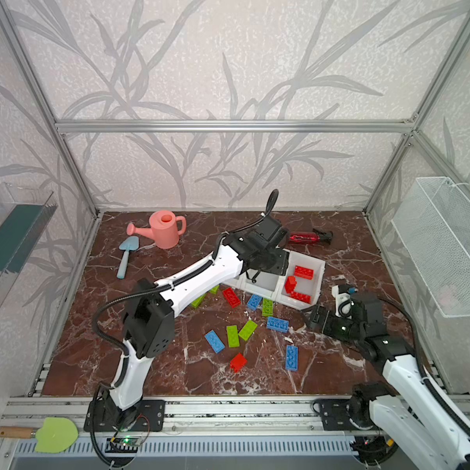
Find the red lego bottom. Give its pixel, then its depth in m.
(239, 361), 0.821 m
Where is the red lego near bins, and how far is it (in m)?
(229, 295), 0.957 m
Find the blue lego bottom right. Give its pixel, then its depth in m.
(292, 353), 0.836 m
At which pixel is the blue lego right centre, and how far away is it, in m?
(272, 323), 0.899 m
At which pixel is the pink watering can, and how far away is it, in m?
(162, 223), 1.036 m
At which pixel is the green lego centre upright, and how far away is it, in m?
(232, 336), 0.885 m
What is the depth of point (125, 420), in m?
0.644
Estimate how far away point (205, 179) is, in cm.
116.2
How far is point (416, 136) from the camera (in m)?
0.951
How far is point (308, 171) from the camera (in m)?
1.137
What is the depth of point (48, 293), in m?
0.963
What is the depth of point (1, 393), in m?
0.765
